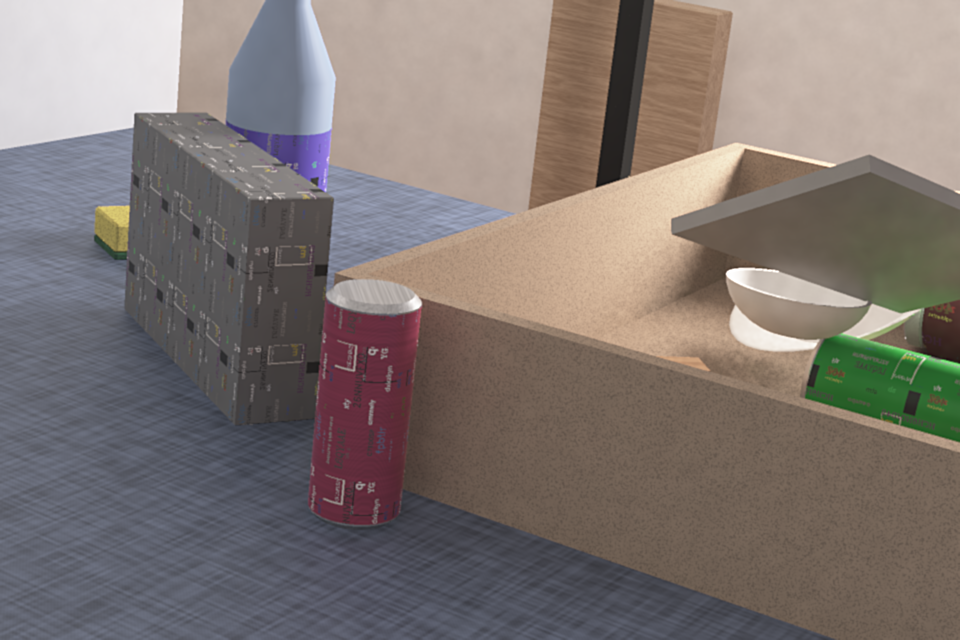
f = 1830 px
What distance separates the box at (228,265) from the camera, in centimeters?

115.3 centimetres

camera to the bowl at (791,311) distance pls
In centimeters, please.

120.0 centimetres

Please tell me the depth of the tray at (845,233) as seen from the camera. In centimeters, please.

111.1 centimetres

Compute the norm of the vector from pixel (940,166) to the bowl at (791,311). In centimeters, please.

317.1 centimetres

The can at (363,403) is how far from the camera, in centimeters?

100.2 centimetres

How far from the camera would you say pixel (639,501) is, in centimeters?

100.9 centimetres

